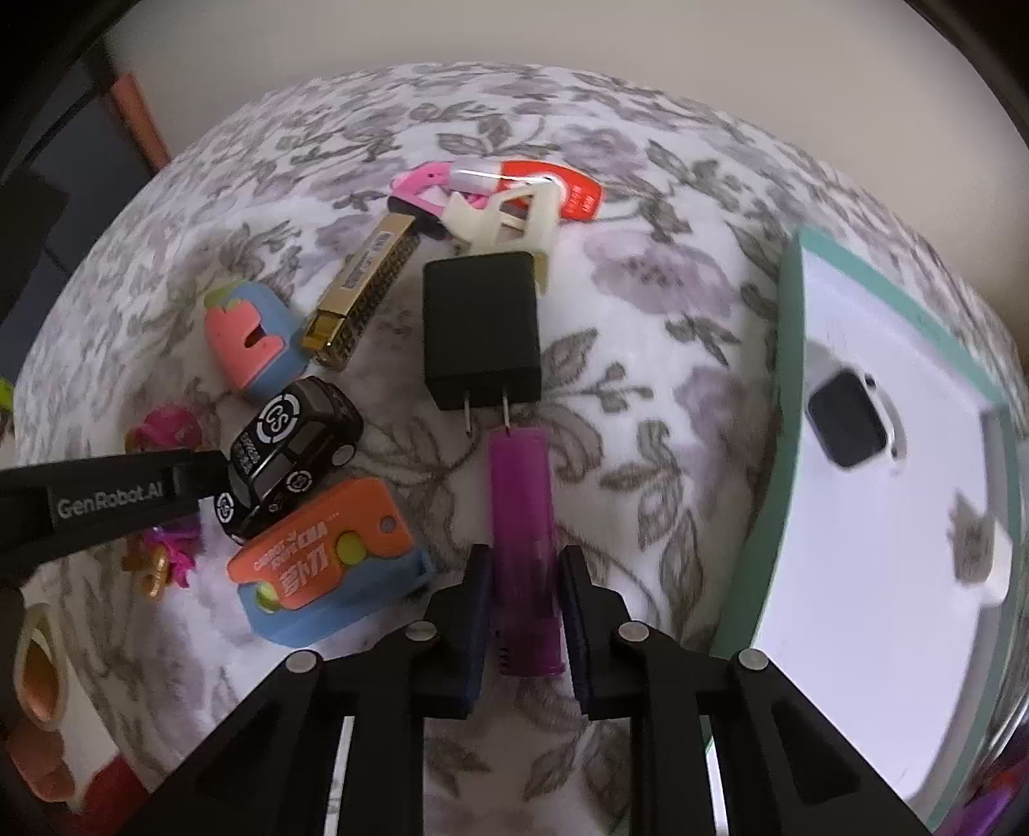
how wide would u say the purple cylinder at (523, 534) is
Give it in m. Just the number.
0.019
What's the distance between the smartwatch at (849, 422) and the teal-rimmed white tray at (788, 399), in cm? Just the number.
3.2
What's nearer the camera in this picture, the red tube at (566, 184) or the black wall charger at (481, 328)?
black wall charger
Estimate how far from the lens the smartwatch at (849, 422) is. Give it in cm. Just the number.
11.6
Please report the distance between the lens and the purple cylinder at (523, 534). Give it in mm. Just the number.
121
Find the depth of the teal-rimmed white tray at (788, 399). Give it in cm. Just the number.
12.1
